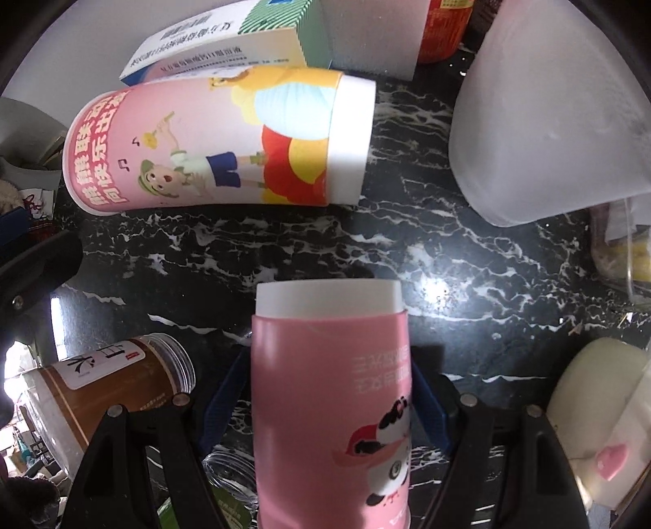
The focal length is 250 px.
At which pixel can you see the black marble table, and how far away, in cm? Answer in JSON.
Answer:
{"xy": [427, 252], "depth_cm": 13.0}

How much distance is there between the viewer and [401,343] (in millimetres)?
85

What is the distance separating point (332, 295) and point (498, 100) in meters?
0.100

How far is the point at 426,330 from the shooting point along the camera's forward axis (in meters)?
0.132

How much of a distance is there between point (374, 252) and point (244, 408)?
0.136m

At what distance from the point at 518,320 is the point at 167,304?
24.2 cm

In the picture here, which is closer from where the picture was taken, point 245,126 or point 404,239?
point 245,126

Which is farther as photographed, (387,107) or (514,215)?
(387,107)

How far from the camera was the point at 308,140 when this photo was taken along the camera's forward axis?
7.5 centimetres

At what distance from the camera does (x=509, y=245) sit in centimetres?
12.1

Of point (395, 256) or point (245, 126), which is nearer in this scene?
point (245, 126)

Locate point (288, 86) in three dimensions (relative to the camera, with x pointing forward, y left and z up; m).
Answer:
(0.068, 0.013, 0.069)

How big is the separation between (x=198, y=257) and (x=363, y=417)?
0.138 meters

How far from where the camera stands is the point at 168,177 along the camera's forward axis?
0.277ft

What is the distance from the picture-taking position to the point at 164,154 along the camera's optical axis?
7.6 cm

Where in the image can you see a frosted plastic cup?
[550, 122]

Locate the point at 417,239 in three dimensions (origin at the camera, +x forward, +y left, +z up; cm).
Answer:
(13.0, -5.2, 2.3)

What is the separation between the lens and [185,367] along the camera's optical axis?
0.148 metres

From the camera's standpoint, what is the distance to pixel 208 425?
6.8 centimetres

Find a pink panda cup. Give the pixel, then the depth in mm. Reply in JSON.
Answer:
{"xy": [330, 399], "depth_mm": 71}
